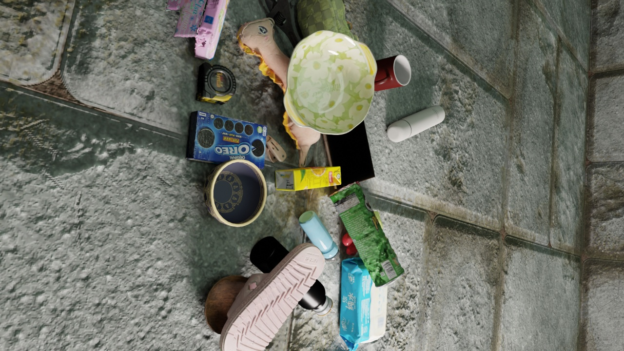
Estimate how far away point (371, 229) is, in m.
0.917
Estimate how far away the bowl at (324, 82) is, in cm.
83.9
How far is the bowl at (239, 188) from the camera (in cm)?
76.4
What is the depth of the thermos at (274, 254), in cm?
87.2
